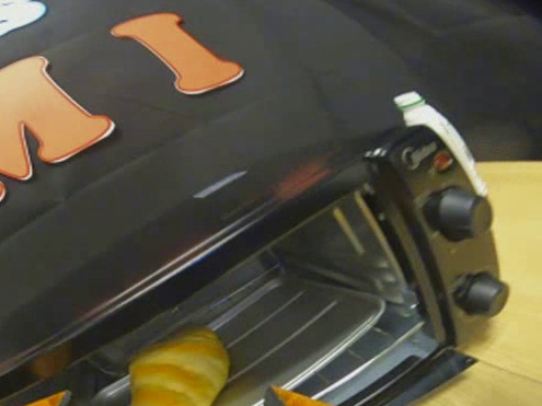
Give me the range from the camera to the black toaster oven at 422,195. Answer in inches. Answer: 6.6 in
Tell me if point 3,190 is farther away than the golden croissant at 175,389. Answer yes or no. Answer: yes
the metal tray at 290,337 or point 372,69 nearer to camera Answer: the metal tray at 290,337
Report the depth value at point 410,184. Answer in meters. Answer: 0.167 m
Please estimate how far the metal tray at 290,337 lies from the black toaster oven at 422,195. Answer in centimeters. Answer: 14.6 cm
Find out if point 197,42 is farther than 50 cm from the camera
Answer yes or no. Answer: yes
